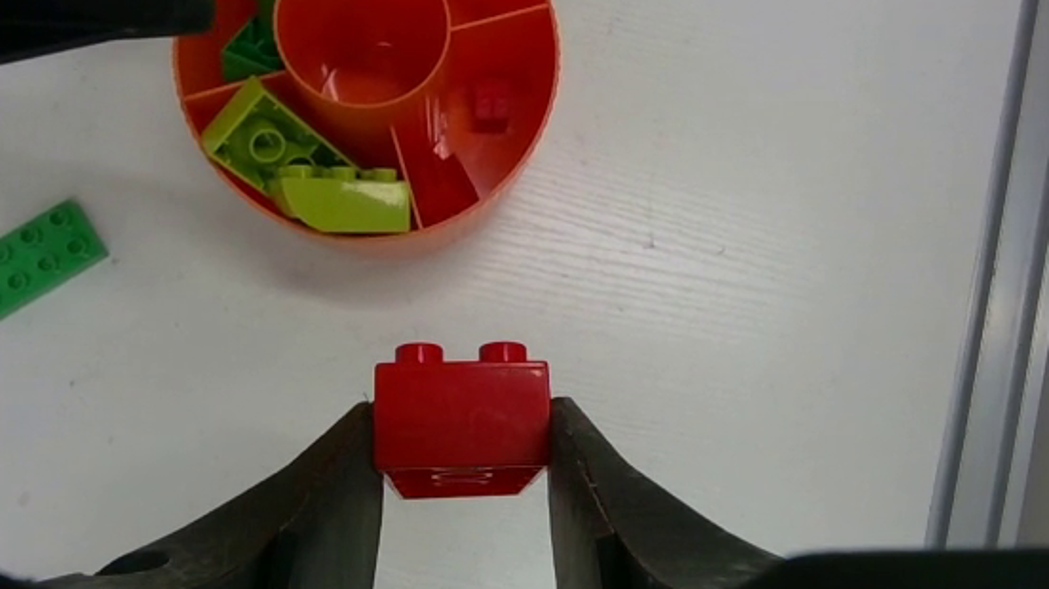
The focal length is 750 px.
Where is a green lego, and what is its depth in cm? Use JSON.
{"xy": [57, 246], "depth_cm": 36.0}
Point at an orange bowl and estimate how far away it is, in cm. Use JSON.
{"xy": [417, 27], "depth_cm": 29.7}
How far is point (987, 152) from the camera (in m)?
0.408
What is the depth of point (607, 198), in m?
0.389
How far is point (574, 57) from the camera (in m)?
0.391
